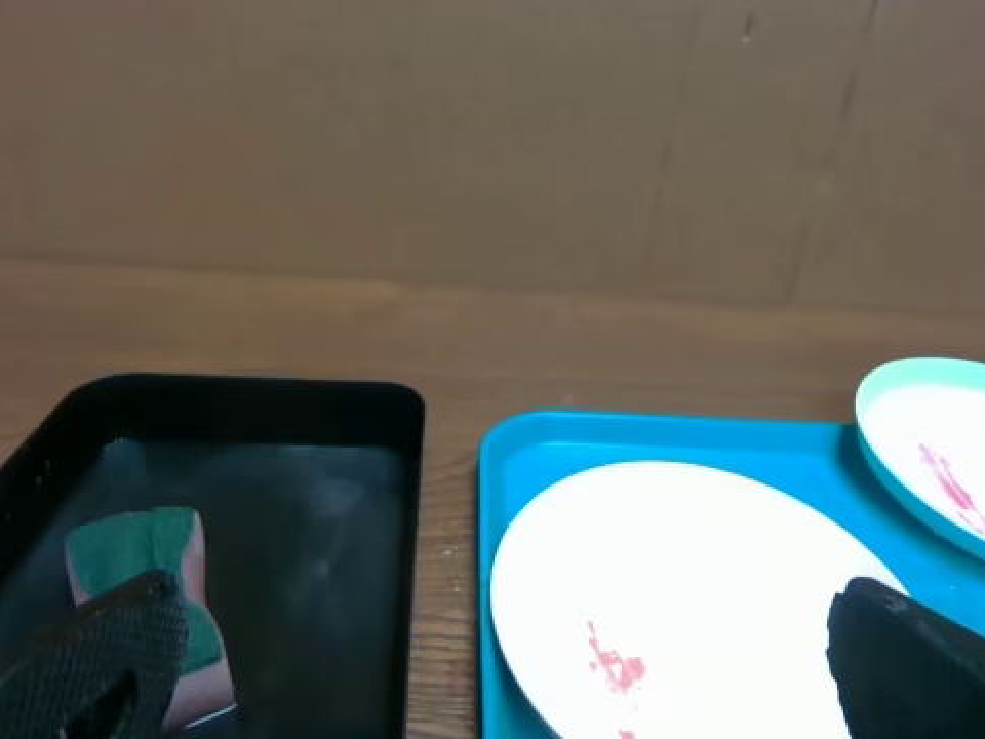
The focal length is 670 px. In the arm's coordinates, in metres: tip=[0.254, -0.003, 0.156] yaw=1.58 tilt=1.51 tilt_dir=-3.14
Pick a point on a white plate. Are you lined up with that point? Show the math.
White plate: pixel (674, 571)
Going straight down, the gripper lands: below the image
Offset right in the image ≈ 0.096 m
Offset up in the image ≈ 0.165 m
Image right, in the arm's axes = (cos(yaw), sin(yaw)) = (cos(1.58), sin(1.58)) = (-0.009, 1.000)
Image up, in the arm's axes = (-sin(yaw), cos(yaw)) = (-1.000, -0.009)
Move = offset right × image right + offset up × image up = 0.096 × (-0.009, 1.000) + 0.165 × (-1.000, -0.009) = (-0.166, 0.095) m
Goal = tip + move = (0.254, -0.003) + (-0.166, 0.095) = (0.088, 0.092) m
Length of the move = √((-0.166)² + 0.095²) = 0.191 m
Lined up (within 0.02 m)? 0.191 ≥ 0.02, so no
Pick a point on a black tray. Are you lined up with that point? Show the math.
Black tray: pixel (286, 454)
Going straight down, the gripper lands: below the image
Offset right in the image ≈ -0.112 m
Offset up in the image ≈ 0.239 m
Image right, in the arm's axes = (cos(yaw), sin(yaw)) = (cos(1.58), sin(1.58)) = (-0.009, 1.000)
Image up, in the arm's axes = (-sin(yaw), cos(yaw)) = (-1.000, -0.009)
Move = offset right × image right + offset up × image up = -0.112 × (-0.009, 1.000) + 0.239 × (-1.000, -0.009) = (-0.238, -0.114) m
Goal = tip + move = (0.254, -0.003) + (-0.238, -0.114) = (0.016, -0.117) m
Length of the move = √((-0.238)² + (-0.114)²) = 0.264 m
Lined up (within 0.02 m)? 0.264 ≥ 0.02, so no
